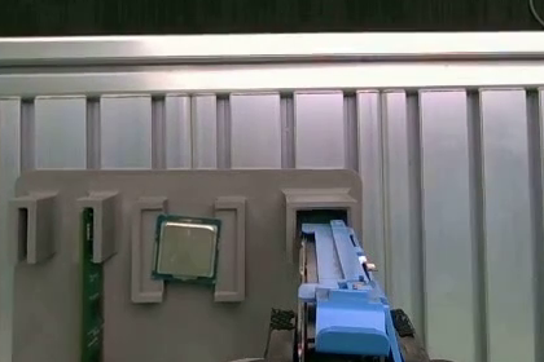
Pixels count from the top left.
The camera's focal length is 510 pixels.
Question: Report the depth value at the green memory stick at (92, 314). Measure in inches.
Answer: 11in from the camera.

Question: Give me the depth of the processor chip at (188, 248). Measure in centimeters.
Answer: 29cm.

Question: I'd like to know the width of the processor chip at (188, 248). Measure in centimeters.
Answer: 4cm wide.

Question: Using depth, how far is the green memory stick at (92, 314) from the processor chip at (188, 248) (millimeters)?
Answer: Roughly 65mm in a straight line.

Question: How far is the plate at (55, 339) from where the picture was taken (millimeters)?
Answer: Around 298mm.

